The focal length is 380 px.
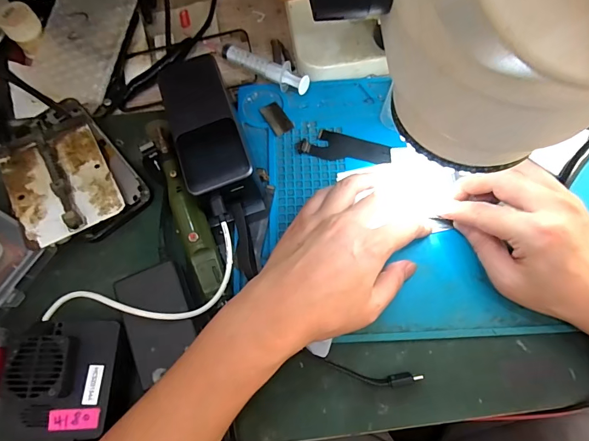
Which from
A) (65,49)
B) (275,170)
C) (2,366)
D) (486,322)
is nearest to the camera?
(2,366)

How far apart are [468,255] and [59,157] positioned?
36.2 centimetres

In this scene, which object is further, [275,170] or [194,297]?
[275,170]

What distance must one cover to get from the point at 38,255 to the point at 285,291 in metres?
0.220

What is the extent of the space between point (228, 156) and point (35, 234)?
0.166 m

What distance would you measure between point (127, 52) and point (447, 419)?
443mm

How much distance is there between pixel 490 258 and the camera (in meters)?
0.283

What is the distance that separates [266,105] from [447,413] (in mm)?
307

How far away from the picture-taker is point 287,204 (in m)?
0.336

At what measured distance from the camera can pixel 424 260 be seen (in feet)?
1.033

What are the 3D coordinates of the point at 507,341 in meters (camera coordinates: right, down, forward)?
(0.165, 0.094, 0.287)

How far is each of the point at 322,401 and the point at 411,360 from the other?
75 mm

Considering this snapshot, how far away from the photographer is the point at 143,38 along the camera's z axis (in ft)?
1.336

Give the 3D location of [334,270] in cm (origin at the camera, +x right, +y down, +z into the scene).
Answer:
(2.6, 3.3, 24.7)

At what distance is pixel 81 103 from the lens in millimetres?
377

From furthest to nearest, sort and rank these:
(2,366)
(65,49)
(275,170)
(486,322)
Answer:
(65,49) > (275,170) > (486,322) > (2,366)

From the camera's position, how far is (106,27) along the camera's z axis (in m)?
0.381

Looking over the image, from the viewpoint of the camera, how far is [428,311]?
29.6 cm

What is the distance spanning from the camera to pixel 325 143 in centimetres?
35.8

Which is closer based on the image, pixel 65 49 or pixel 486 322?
pixel 486 322

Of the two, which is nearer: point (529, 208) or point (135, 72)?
point (529, 208)

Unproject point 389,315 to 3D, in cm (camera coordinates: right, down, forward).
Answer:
(7.6, 7.6, 29.8)

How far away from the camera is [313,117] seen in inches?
14.47
